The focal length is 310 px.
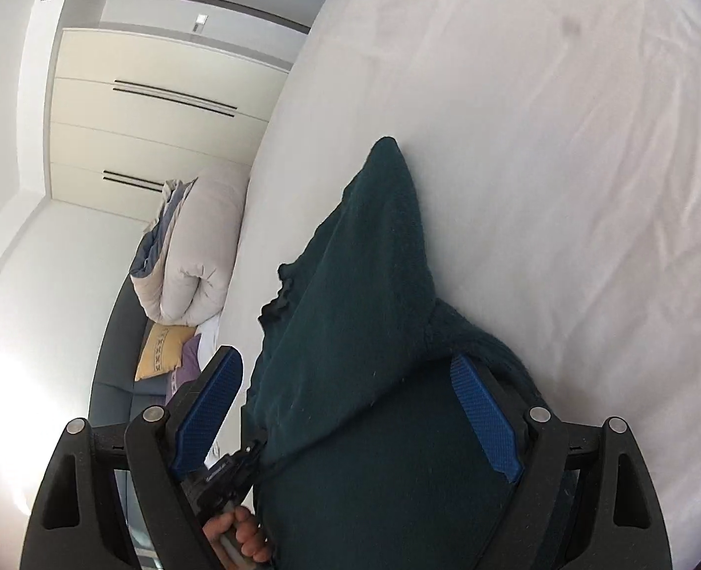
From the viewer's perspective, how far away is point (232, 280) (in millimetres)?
1104

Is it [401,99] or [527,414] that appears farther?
[401,99]

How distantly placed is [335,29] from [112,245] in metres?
2.29

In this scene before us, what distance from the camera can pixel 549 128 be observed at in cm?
12.0

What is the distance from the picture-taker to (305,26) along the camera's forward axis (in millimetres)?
1758

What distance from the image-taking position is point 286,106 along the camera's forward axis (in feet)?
3.06

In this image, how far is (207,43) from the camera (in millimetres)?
1354

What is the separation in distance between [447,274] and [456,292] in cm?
1.5

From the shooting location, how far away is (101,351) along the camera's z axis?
1.36 m

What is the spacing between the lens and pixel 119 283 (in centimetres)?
179.8

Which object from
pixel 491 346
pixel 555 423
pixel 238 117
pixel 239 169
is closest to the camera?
pixel 555 423

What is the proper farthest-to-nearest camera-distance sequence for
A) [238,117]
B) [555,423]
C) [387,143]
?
[238,117] > [387,143] > [555,423]

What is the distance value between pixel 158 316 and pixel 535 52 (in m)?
1.70

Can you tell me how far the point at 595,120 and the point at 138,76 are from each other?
7.638 feet

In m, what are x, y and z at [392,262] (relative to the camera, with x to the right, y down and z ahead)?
(0.027, -0.014, 0.196)

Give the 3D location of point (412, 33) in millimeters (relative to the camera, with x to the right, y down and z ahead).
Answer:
(67, -272, 251)

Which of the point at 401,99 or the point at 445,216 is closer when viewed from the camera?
the point at 445,216

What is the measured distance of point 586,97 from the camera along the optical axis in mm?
96

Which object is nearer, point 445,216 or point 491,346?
point 491,346

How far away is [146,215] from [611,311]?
2.81 m

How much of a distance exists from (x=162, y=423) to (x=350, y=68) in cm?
51.2

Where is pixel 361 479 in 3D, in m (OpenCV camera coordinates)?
(0.008, 0.139, 0.191)

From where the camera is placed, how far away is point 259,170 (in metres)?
1.08
